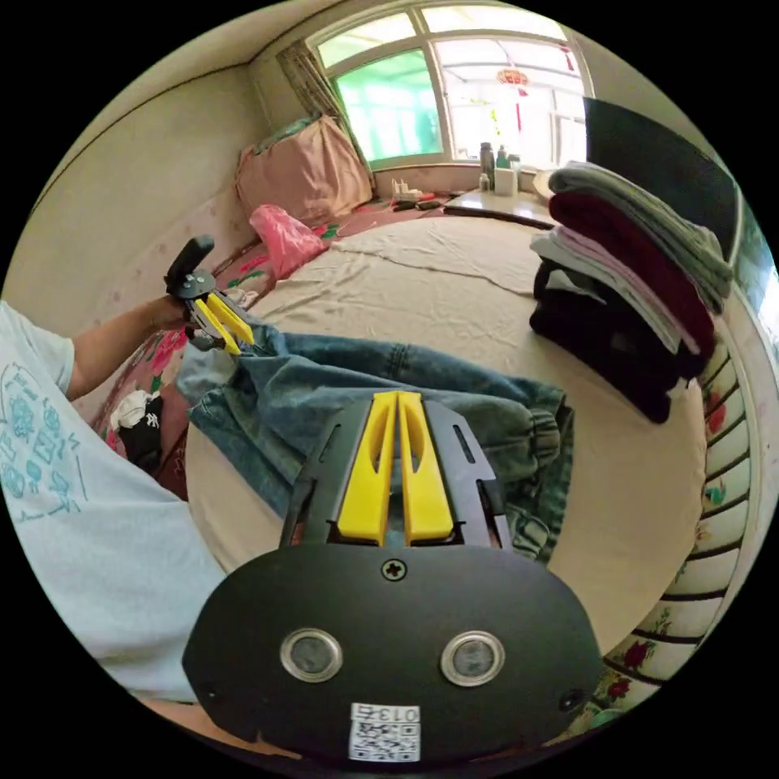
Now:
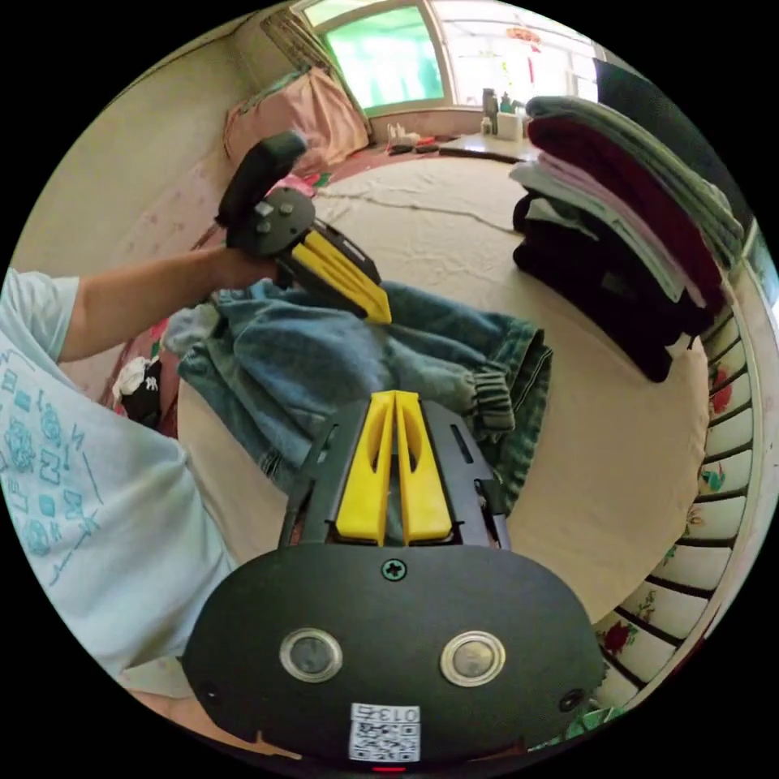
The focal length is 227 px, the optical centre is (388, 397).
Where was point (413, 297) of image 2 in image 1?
[448, 363]
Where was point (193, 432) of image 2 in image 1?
[207, 485]
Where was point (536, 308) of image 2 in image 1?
[556, 372]
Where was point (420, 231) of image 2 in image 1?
[441, 294]
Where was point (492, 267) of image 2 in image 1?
[511, 331]
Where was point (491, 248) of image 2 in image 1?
[508, 312]
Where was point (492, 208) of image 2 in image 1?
[503, 271]
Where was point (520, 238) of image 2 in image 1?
[535, 303]
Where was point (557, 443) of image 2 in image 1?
[582, 491]
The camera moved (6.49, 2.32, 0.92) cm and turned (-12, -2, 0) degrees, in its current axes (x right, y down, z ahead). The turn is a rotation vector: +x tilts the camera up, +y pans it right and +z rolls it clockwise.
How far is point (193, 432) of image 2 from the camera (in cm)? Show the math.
Match in image 1: (207, 485)
Lens distortion: too large to triangulate
Estimated depth ≈ 36.6 cm
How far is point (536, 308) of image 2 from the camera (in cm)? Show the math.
Match in image 1: (556, 372)
Lens distortion: too large to triangulate
Estimated depth ≈ 28.4 cm
